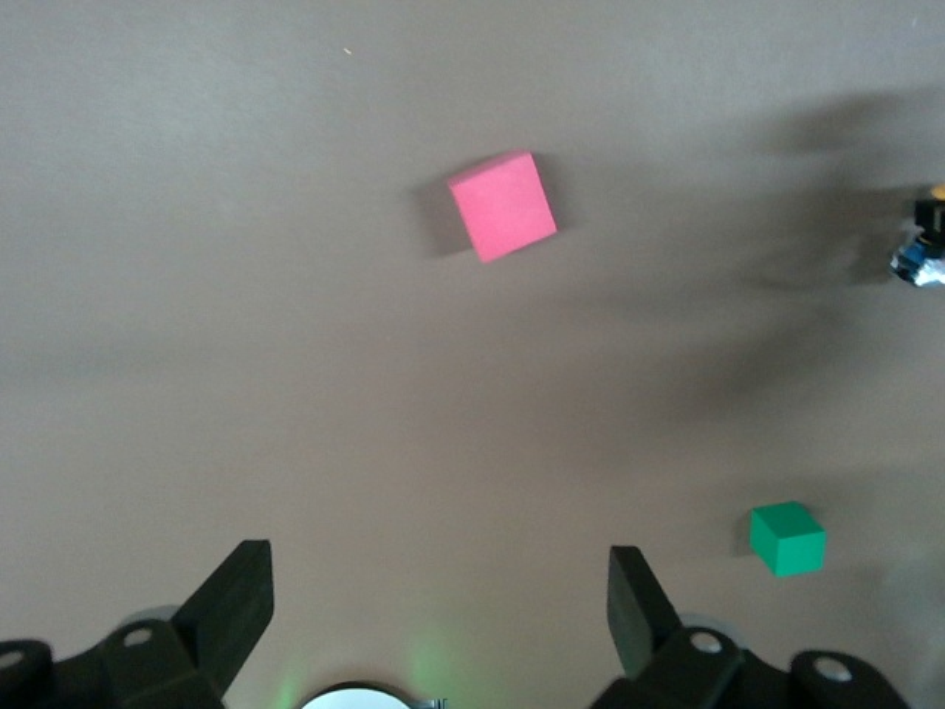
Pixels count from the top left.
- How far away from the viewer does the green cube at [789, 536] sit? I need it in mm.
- 564 millimeters
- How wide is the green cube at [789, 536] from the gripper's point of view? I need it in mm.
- 74 millimeters
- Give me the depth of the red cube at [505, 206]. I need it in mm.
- 405 millimeters
